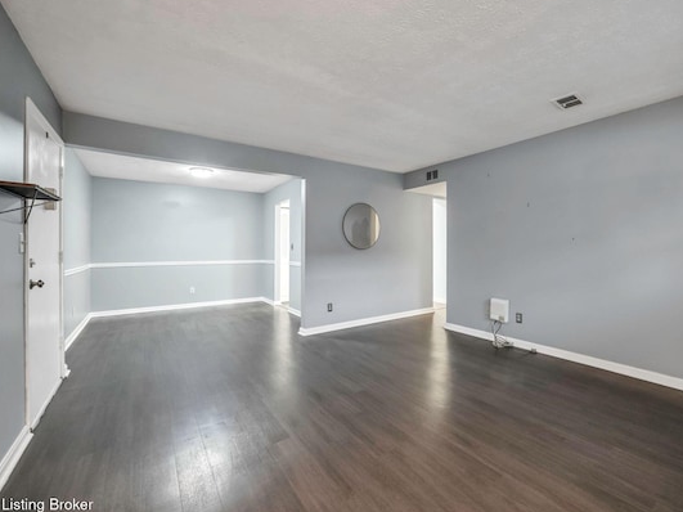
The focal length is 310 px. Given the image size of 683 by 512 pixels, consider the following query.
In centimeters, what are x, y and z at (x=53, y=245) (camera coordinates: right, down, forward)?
(-239, -9, 276)

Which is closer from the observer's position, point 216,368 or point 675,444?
point 675,444

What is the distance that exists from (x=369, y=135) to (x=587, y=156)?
7.60 feet

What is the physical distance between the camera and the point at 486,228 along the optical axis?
401 centimetres

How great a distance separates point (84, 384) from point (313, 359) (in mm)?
2043

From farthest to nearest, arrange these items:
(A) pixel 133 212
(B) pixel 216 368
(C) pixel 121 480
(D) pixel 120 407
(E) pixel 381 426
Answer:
(A) pixel 133 212 > (B) pixel 216 368 > (D) pixel 120 407 > (E) pixel 381 426 > (C) pixel 121 480

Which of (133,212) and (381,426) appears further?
(133,212)

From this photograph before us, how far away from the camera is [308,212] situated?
4380 mm

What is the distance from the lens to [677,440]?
1.82 m

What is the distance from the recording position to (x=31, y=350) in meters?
2.19

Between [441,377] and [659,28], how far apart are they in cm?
291

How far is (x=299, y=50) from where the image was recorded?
2036mm

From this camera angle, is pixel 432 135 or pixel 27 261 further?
pixel 432 135

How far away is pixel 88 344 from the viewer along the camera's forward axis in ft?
13.4

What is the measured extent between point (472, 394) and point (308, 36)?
2.89 meters

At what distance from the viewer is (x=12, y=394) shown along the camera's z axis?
1.87 meters

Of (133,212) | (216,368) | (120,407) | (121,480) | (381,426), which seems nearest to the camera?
(121,480)

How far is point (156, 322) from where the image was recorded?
523 centimetres

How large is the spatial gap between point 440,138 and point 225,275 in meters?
5.27

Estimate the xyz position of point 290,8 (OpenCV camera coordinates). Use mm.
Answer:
(-266, -1338, 1679)

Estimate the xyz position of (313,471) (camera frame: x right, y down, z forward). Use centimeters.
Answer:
(-14, 118, 170)

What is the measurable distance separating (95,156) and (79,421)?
361 centimetres

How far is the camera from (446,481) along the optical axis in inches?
61.9
